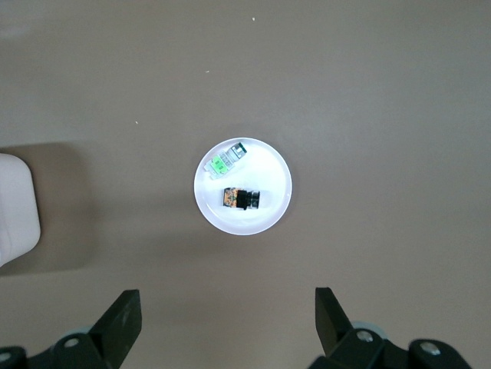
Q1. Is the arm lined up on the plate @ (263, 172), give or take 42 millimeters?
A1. No

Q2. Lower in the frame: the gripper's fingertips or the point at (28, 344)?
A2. The point at (28, 344)

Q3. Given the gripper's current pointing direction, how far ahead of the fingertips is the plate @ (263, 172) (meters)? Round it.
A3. Roughly 0.42 meters

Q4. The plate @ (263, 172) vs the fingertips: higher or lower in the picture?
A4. Higher

